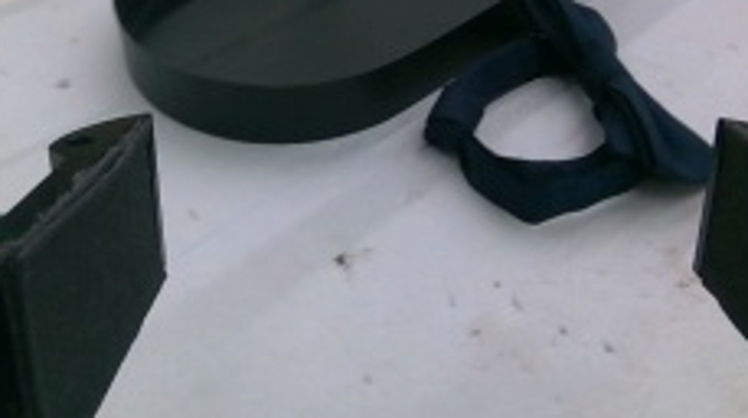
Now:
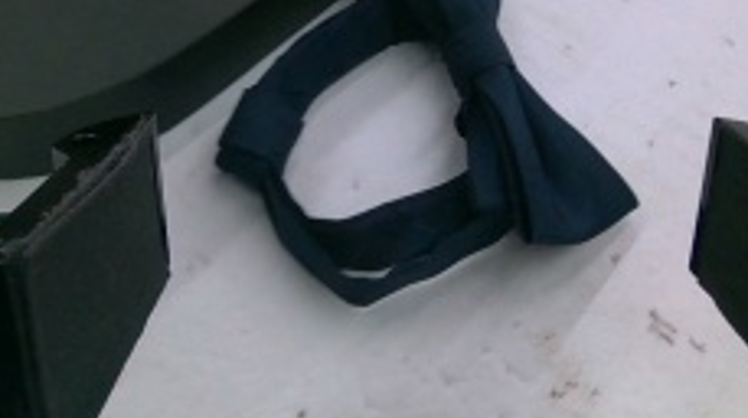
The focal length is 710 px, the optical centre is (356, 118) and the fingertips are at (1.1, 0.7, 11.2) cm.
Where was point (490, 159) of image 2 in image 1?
[623, 130]
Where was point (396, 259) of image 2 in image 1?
[557, 196]
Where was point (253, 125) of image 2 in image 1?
[452, 101]
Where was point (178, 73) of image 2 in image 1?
[387, 85]
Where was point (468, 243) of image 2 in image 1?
[610, 186]
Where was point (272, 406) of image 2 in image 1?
[476, 279]
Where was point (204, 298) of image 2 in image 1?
[421, 216]
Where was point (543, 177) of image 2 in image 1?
[665, 146]
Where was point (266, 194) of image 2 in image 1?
[462, 153]
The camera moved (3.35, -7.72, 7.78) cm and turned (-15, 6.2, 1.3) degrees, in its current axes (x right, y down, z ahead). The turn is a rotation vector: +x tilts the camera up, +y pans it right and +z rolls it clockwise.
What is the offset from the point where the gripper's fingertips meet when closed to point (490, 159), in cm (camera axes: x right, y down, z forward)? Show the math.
Match in image 1: (623, 130)
Lens distortion: small
With the camera's turn undone = (623, 130) rotated by (15, -6.2, -1.3) degrees = (543, -62)
Parallax in y = -62 − 159 = -221 px
Pixels from centre = -62 − 118 = -180 px
Depth = (focal length × move down − pixels from centre × move ahead) / parallax = (710 × (-7.72) − (-180) × 7.78) / (-221) = (-5481.2 − (-1400.4)) / (-221) = -4080.8 / (-221) = 18.5 cm
Right of the camera = (x − centre x) × depth / focal length = (490 − 356) × 18.5 / 710 = 3.5 cm
Down from the camera = (y − centre y) × depth / focal length = (159 − 118) × 18.5 / 710 = 1.1 cm
From the fingertips = (right, down, depth) − fingertips = (3.5, 1.1, 18.5) − (1.1, 0.7, 11.2) = (2.4, 0.4, 7.3) cm
Between the fingers? no
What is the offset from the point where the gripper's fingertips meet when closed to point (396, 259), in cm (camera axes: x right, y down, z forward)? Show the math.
Match in image 1: (557, 196)
Lens distortion: small
With the camera's turn undone = (557, 196) rotated by (15, -6.2, -1.3) degrees = (476, 6)
Parallax in y = 6 − 259 = -253 px
Pixels from centre = 6 − 118 = -112 px
Depth = (focal length × move down − pixels from centre × move ahead) / parallax = (710 × (-7.72) − (-112) × 7.78) / (-253) = (-5481.2 − (-871.36)) / (-253) = -4609.84 / (-253) = 18.2 cm
Right of the camera = (x − centre x) × depth / focal length = (396 − 356) × 18.2 / 710 = 1.0 cm
Down from the camera = (y − centre y) × depth / focal length = (259 − 118) × 18.2 / 710 = 3.6 cm
From the fingertips = (right, down, depth) − fingertips = (1.0, 3.6, 18.2) − (1.1, 0.7, 11.2) = (-0.1, 2.9, 7.0) cm
Between the fingers? no
